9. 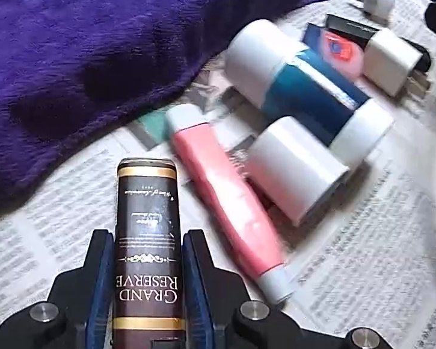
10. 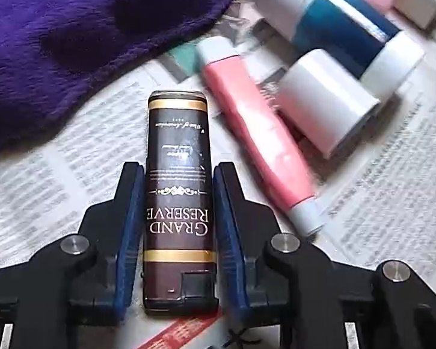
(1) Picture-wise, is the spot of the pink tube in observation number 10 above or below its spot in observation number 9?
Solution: above
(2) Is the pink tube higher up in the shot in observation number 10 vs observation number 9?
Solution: yes
